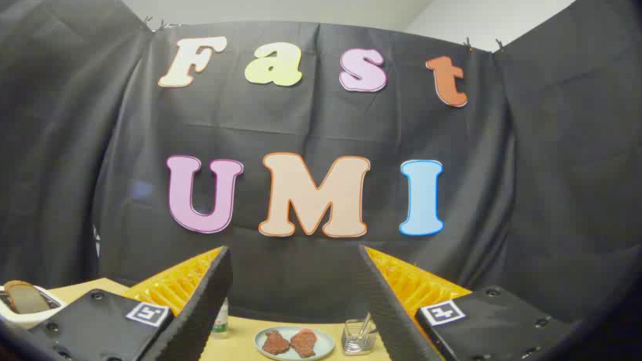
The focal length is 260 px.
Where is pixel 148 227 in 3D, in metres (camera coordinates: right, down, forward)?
(-0.612, 0.216, 0.757)

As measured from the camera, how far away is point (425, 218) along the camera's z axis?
0.847m

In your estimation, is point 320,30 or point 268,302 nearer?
point 268,302

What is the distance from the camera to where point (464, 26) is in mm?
1314

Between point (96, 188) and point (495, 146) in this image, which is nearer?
point (96, 188)

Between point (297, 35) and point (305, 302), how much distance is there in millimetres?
1238

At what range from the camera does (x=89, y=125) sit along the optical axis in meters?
0.666

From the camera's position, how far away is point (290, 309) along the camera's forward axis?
0.778m

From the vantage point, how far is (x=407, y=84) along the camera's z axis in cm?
93.2

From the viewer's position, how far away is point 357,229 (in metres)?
0.823

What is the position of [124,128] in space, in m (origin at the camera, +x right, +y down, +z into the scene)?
(-0.803, -0.219, 0.797)

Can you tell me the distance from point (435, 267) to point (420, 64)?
956 mm

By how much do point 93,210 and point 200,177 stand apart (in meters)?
0.511

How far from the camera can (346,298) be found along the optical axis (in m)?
0.796

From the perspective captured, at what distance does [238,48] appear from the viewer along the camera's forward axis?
92.9 cm

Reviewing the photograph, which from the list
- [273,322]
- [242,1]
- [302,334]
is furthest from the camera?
[242,1]

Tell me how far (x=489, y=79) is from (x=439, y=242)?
89.4cm
